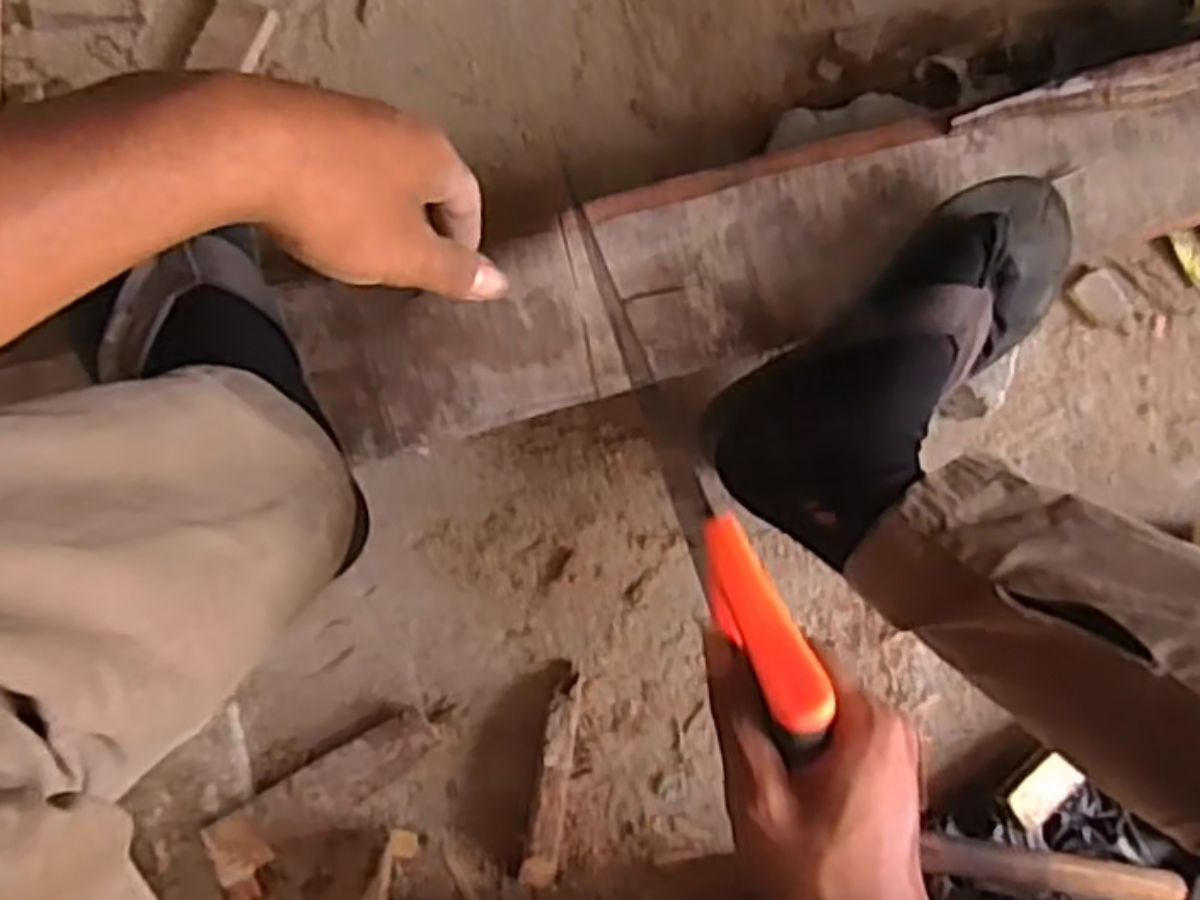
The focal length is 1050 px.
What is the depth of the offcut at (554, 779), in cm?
69.2
